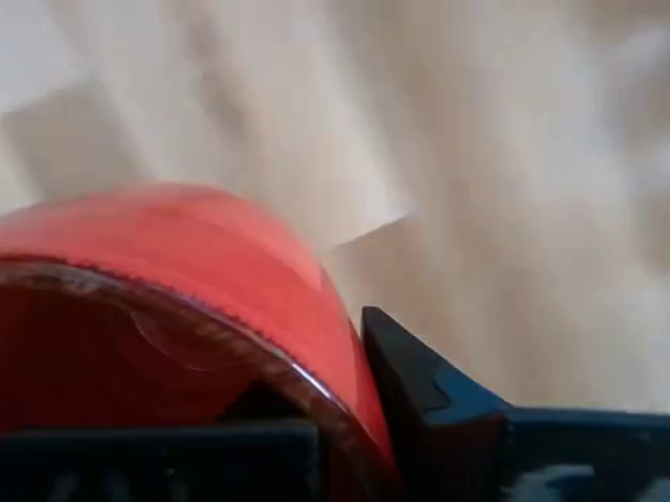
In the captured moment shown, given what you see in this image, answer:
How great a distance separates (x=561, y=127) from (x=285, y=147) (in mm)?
121

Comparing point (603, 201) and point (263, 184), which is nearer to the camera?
point (263, 184)

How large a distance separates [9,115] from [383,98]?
14.3 cm

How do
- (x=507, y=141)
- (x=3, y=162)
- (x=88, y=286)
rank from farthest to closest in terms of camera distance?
(x=507, y=141)
(x=3, y=162)
(x=88, y=286)

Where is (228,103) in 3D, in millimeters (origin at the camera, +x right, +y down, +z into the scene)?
(-42, -57, 173)

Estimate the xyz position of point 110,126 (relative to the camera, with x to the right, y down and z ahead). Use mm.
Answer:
(-85, -47, 165)

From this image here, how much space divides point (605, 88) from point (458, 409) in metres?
0.198

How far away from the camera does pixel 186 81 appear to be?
16.9 centimetres

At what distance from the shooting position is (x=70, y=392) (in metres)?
0.108

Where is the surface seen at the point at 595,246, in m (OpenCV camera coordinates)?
(0.117, -0.002, 0.213)

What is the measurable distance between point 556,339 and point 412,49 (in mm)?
143

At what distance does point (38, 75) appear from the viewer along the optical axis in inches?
6.21

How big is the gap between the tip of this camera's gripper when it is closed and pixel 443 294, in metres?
0.100

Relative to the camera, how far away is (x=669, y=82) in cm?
21.2

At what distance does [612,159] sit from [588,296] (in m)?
0.062

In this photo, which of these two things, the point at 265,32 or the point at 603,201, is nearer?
the point at 265,32

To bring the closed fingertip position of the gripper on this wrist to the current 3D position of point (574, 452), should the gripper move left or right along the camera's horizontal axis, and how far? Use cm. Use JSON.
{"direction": "right", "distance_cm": 1.7}

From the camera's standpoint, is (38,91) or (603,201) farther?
(603,201)

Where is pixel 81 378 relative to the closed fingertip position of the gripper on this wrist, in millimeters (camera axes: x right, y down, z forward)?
(-67, 14, 1)

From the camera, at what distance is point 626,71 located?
20.7 centimetres

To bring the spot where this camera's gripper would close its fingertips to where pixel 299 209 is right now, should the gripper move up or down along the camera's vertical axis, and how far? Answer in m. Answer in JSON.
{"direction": "up", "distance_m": 0.035}

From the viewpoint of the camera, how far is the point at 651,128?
0.212 meters

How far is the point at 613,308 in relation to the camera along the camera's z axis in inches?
8.58

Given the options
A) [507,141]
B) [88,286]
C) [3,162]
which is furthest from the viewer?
[507,141]

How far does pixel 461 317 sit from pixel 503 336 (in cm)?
2.2

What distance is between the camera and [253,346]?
0.055m

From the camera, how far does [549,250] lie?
0.682ft
